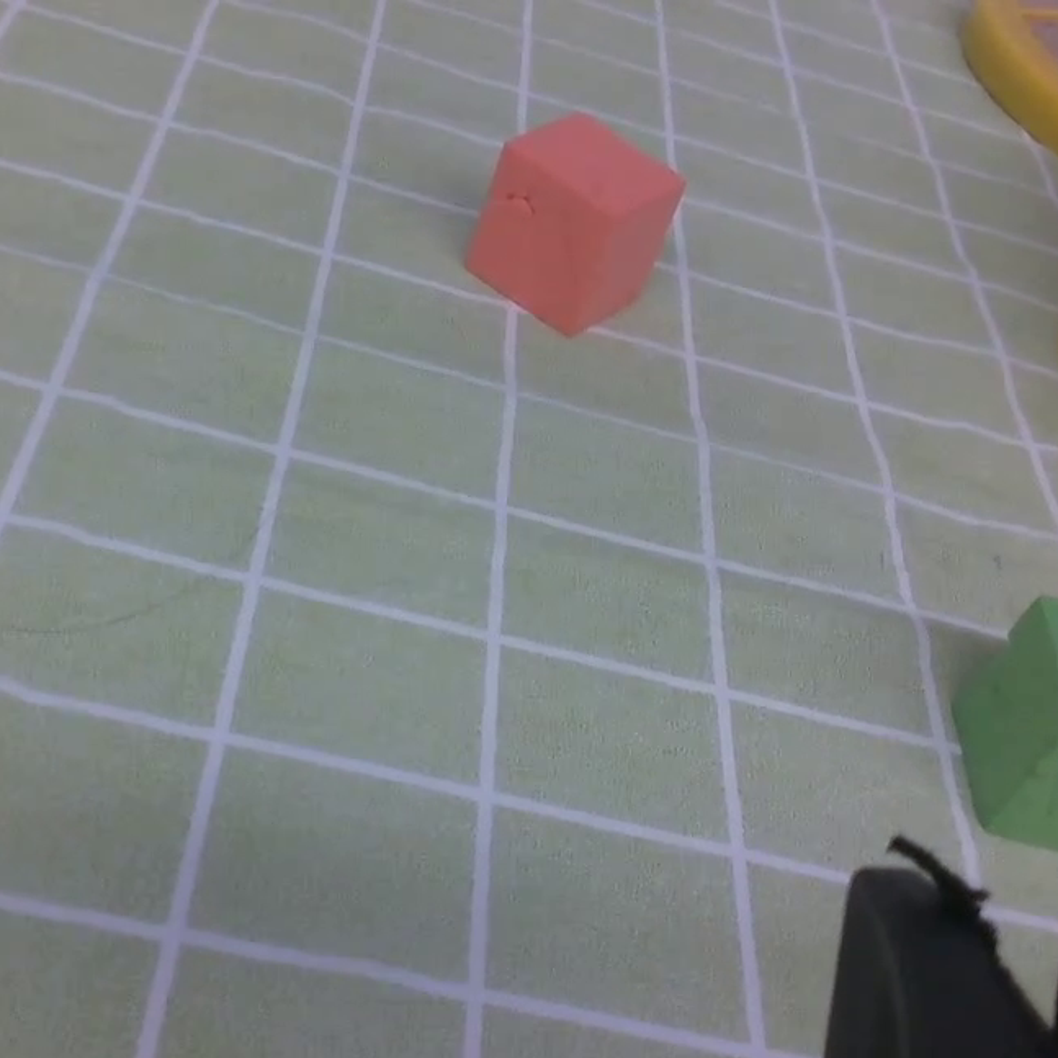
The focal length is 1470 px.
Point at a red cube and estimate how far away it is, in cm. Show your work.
Location: (584, 198)
Endpoints: (517, 305), (623, 140)
Size in pixels = √((623 - 517)² + (305 - 140)²) = 196 px
Actual size ≈ 4.8 cm
Distance from the camera = focal length × actual size / size in pixels = 1470 × 4.8 / 196 = 36.0 cm
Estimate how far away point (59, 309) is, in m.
0.323
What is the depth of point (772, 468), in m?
0.358
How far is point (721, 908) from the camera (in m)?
0.260
